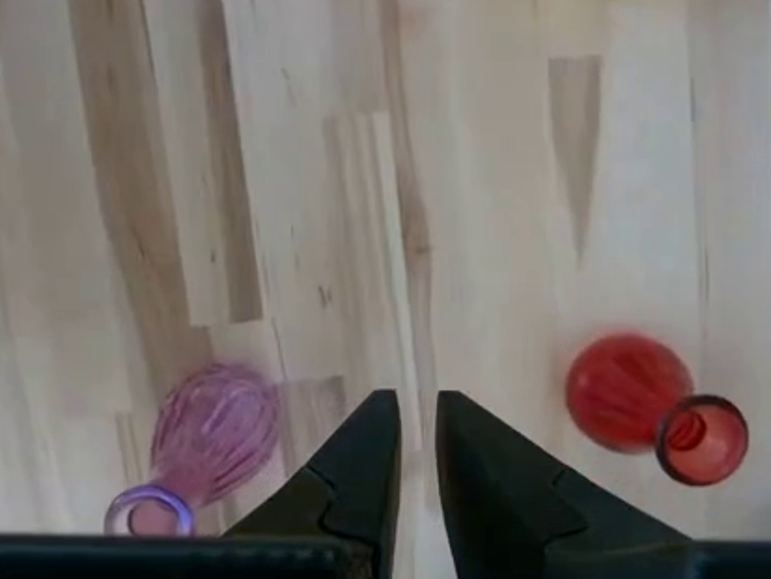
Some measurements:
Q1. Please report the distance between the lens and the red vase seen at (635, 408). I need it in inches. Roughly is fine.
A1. 13

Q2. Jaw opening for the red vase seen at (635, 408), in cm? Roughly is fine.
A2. 6

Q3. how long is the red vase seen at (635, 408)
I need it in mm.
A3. 99

